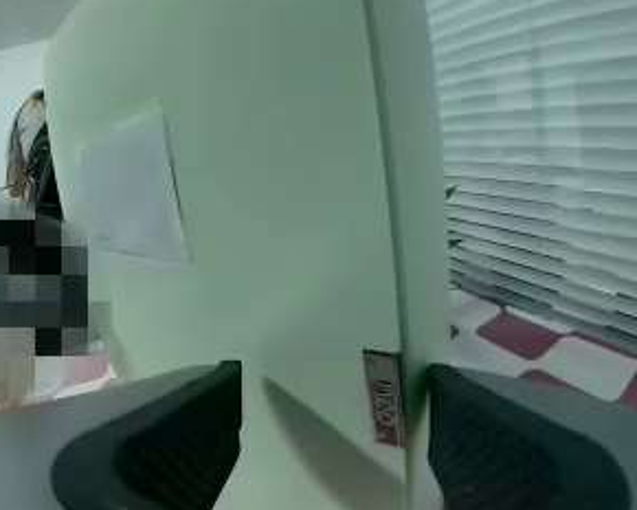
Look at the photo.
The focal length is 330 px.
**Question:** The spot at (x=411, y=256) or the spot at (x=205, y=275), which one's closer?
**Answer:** spot at (x=411, y=256)

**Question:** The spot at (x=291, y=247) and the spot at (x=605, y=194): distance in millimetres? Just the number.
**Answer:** 363

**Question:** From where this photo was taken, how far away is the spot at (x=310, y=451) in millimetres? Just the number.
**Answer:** 116

